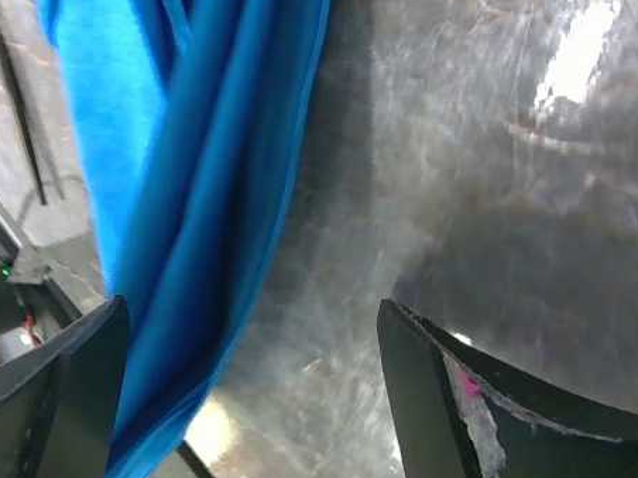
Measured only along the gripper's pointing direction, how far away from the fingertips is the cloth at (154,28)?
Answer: About 7.8 centimetres, forward only.
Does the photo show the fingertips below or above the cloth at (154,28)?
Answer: The fingertips appear below the cloth at (154,28) in the photo.
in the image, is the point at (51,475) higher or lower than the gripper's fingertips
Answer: In the image, the point at (51,475) appears lower than the gripper's fingertips.
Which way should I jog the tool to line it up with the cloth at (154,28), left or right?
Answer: That's left.
